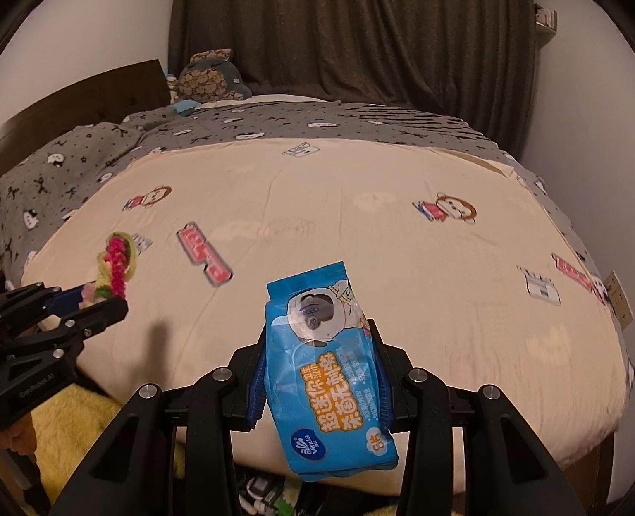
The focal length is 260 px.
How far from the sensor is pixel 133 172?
1.878ft

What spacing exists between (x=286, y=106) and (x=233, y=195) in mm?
816

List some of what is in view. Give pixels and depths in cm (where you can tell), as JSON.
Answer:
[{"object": "headboard", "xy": [111, 84]}, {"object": "blue wipes packet", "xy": [326, 378], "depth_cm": 8.1}]

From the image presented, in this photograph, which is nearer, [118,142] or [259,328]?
[259,328]

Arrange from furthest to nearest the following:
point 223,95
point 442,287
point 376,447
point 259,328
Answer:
point 223,95 → point 442,287 → point 259,328 → point 376,447

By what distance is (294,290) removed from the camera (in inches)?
4.39

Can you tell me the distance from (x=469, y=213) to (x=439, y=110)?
1259mm

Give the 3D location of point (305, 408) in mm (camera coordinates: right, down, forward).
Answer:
(-4, 51, 75)

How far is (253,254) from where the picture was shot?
0.986ft

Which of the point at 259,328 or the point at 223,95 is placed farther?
the point at 223,95

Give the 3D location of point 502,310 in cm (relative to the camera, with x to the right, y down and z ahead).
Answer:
(20.5, 5.6, 22.2)

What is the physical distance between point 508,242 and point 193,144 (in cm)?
84.5

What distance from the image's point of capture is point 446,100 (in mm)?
1221

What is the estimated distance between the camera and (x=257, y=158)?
0.529 metres

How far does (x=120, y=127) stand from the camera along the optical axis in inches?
29.13

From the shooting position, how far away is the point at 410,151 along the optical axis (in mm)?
550

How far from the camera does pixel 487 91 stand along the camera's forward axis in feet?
3.502

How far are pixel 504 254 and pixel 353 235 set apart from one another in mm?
222
